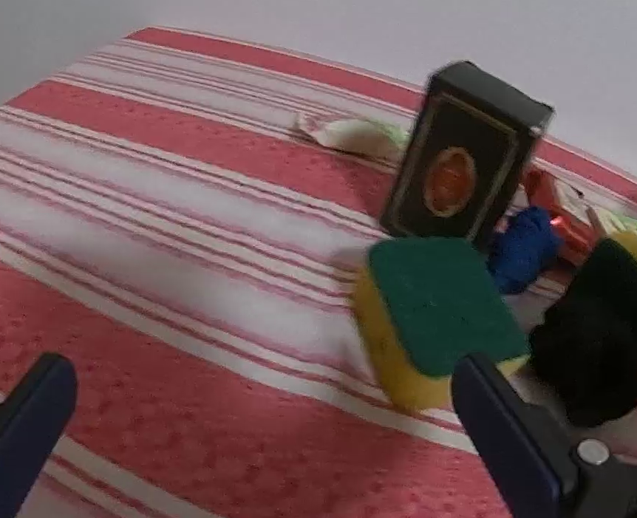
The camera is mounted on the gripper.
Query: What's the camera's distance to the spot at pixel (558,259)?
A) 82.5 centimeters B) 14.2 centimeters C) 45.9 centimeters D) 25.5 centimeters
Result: D) 25.5 centimeters
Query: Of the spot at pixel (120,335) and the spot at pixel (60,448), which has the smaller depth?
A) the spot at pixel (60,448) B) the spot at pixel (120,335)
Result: A) the spot at pixel (60,448)
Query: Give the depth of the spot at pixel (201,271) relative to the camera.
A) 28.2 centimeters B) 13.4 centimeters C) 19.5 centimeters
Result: C) 19.5 centimeters
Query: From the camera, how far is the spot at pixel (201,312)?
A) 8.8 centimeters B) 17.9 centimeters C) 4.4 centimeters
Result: B) 17.9 centimeters
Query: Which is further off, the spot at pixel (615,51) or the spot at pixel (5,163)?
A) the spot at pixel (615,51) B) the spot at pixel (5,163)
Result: A) the spot at pixel (615,51)
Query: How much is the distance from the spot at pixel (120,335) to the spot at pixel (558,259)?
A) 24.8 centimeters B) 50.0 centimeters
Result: A) 24.8 centimeters
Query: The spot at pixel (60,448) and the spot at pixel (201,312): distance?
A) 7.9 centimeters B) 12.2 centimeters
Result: A) 7.9 centimeters
